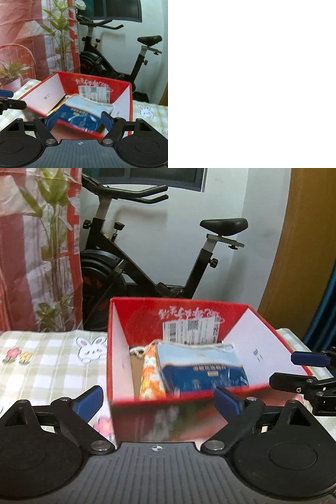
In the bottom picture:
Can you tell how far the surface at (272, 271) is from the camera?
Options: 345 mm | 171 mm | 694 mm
694 mm

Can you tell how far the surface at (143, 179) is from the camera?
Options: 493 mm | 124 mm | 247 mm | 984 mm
984 mm

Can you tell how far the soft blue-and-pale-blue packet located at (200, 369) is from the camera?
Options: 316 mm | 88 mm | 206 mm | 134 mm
316 mm

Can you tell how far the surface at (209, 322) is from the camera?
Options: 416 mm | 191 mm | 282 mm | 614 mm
416 mm

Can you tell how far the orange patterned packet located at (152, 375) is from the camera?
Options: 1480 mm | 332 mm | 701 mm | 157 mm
332 mm

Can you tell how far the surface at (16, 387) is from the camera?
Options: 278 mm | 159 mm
278 mm

